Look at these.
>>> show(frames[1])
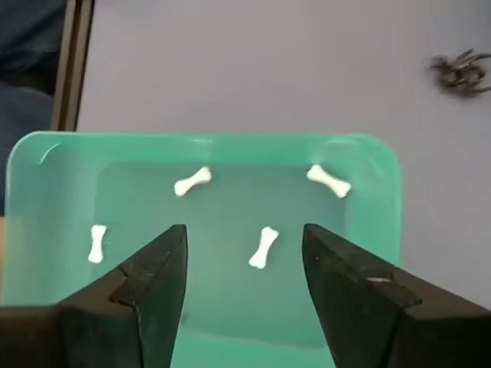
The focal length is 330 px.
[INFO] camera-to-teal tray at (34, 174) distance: 17.8 cm
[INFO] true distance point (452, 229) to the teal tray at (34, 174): 23.8 cm
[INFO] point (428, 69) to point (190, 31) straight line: 15.0 cm
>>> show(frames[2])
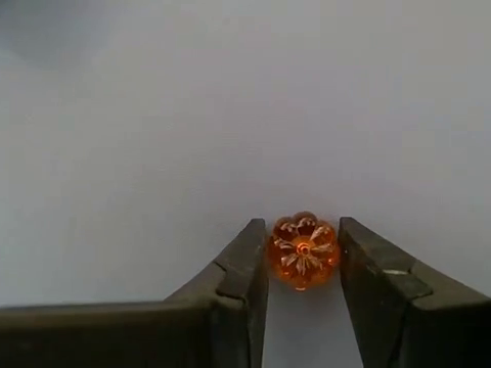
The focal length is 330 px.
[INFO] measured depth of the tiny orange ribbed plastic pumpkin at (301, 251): 9.7 cm
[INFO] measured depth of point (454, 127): 11.0 cm
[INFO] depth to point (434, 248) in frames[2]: 10.6 cm
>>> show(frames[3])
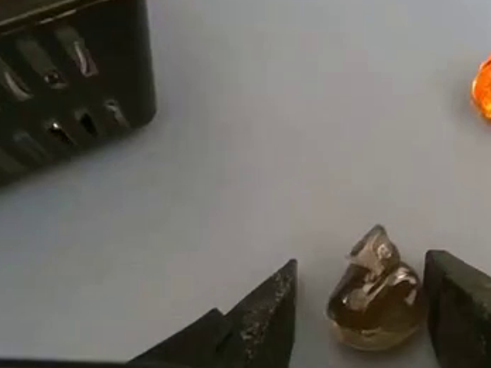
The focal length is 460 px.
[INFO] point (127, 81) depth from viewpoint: 11.1 cm
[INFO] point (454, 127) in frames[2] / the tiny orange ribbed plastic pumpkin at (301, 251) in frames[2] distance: 7.0 cm
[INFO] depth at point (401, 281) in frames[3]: 8.6 cm
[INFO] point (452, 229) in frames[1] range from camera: 19.7 cm
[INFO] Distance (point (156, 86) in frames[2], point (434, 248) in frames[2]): 11.0 cm
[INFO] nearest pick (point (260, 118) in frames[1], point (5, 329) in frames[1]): point (5, 329) in frames[1]
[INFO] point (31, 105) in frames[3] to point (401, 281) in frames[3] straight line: 8.6 cm
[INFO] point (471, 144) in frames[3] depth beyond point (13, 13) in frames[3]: 2.8 cm
